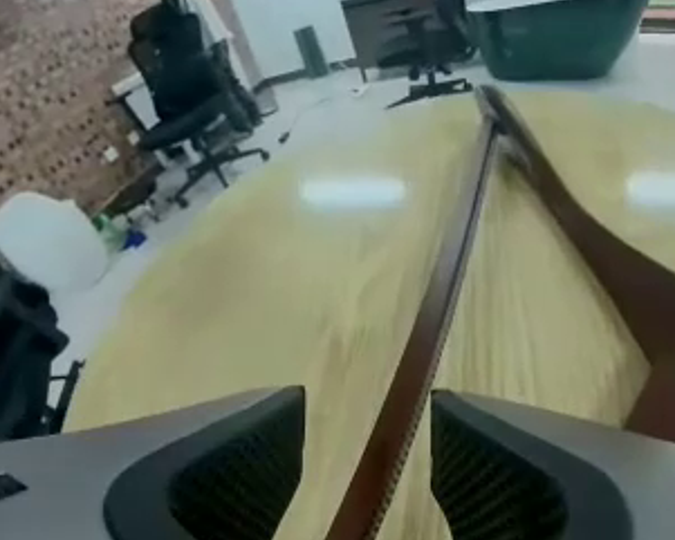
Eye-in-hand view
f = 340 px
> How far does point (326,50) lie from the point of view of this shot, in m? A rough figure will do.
4.24 m
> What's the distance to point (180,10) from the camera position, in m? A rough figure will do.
2.17 m
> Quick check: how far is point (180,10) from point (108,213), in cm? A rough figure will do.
188 cm
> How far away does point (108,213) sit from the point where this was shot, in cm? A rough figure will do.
278 cm
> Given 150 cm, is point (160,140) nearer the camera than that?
No
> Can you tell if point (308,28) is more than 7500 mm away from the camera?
No
